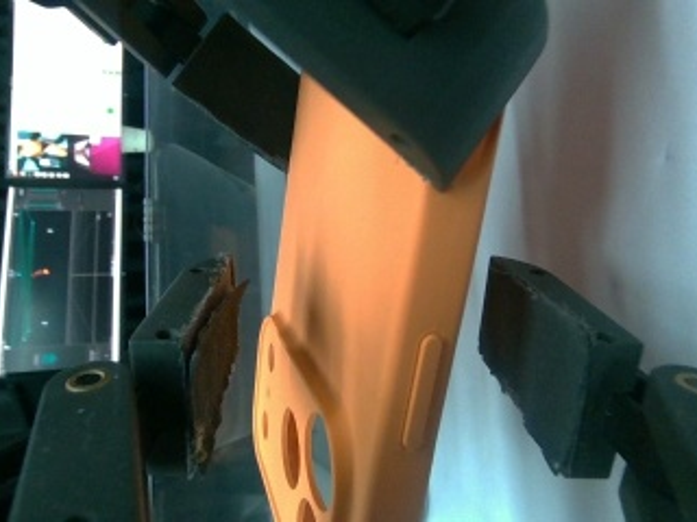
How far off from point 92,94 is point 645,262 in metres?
1.589

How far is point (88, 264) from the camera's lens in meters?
1.303

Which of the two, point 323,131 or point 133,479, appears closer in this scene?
point 133,479

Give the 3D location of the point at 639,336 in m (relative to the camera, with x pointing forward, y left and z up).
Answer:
(0.109, -0.065, -0.017)

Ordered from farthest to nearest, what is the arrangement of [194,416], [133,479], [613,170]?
[613,170]
[194,416]
[133,479]

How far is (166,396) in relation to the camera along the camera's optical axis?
3.30 inches

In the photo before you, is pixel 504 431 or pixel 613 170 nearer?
pixel 613 170

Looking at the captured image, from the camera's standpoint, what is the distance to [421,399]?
2.36 inches

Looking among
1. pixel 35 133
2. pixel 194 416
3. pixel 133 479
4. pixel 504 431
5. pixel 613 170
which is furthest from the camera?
pixel 35 133

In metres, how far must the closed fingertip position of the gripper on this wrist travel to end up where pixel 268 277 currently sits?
0.255

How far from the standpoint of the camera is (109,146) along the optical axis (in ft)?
4.461

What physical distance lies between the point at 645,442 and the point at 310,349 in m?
0.056

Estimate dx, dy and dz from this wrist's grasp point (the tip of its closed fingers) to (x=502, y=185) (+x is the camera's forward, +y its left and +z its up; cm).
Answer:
(3.3, -4.4, 3.0)

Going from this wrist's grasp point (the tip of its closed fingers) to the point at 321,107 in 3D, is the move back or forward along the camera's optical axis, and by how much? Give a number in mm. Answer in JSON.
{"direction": "back", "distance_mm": 21}

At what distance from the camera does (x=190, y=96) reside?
10.3cm

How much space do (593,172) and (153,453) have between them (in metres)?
0.116

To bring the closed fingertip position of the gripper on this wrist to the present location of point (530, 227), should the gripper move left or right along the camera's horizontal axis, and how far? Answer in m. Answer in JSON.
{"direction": "right", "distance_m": 0.048}

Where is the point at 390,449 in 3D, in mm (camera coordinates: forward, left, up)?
(61, -5, -24)

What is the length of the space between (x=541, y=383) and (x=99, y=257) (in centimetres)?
143.5

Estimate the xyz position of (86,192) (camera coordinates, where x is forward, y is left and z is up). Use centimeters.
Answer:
(133.1, 76.6, 20.0)

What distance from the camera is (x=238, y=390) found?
340 millimetres

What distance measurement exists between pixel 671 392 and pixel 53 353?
1461mm

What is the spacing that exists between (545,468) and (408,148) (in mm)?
120

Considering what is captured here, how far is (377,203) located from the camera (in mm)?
65

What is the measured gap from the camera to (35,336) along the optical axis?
1234mm

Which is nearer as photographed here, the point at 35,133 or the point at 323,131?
the point at 323,131

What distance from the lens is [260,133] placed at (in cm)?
11.5
